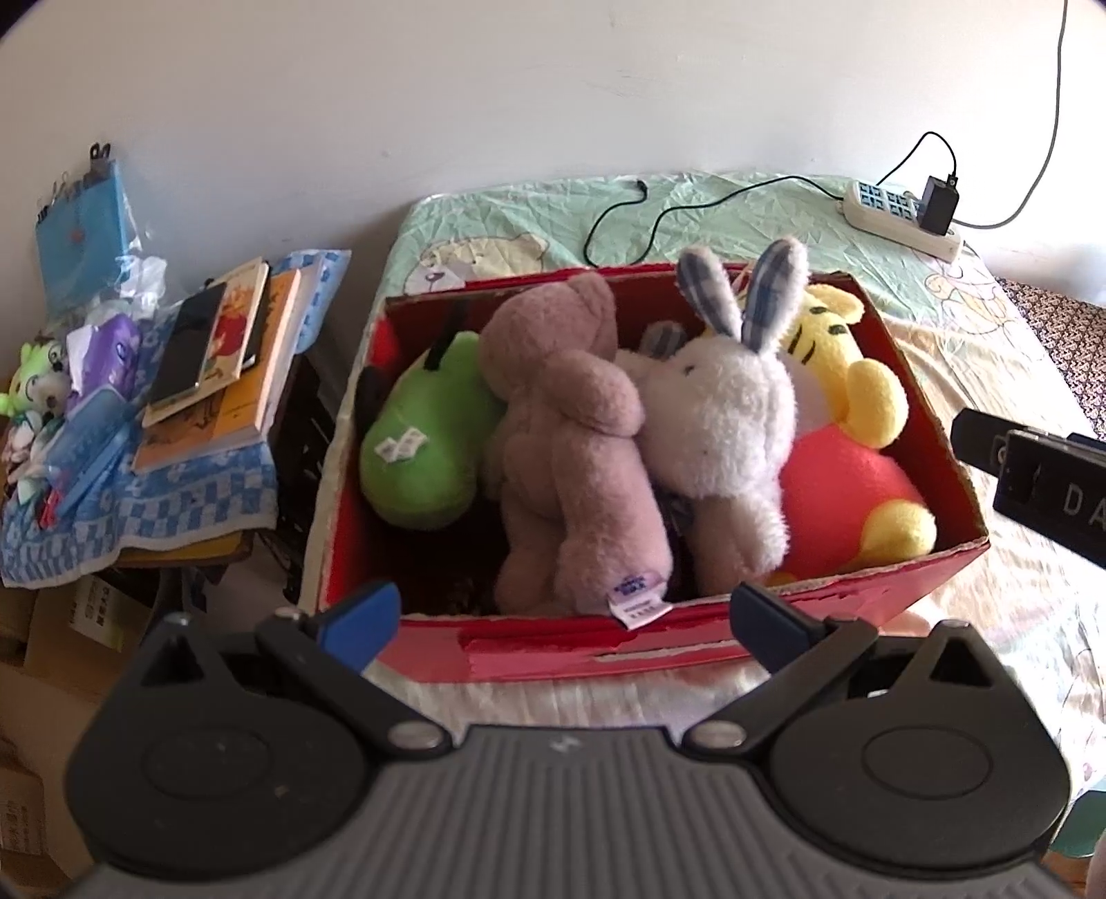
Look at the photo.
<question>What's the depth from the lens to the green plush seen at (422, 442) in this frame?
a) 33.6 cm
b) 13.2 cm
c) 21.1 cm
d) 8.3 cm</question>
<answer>c</answer>
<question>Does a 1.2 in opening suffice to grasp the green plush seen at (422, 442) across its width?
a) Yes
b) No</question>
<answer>b</answer>
